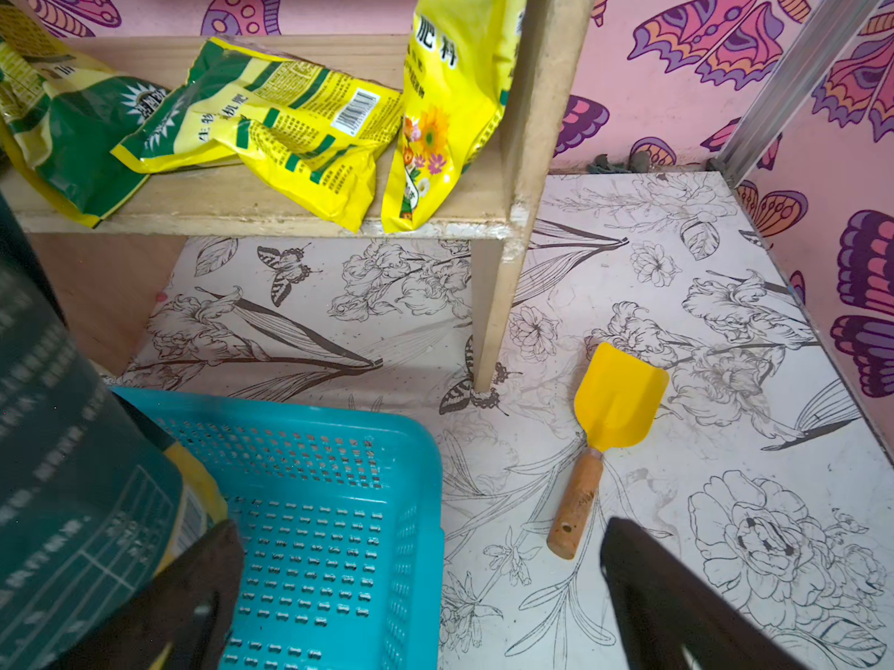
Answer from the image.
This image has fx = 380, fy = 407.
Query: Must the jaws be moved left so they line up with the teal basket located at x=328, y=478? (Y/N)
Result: Y
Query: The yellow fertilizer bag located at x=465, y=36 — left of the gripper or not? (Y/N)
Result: N
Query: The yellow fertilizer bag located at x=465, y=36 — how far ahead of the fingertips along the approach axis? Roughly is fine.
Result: 114 mm
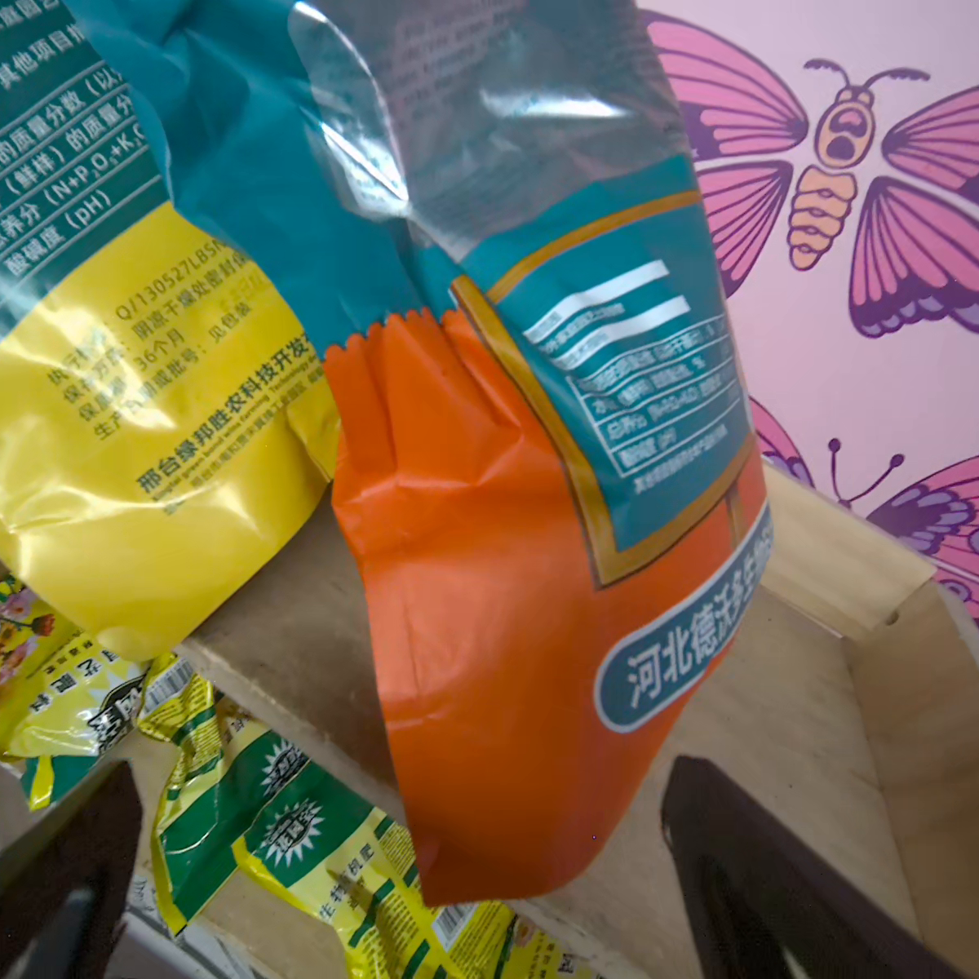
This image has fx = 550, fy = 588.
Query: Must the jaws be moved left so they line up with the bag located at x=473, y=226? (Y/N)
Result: N
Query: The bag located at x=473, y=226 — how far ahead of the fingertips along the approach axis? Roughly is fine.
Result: 59 mm
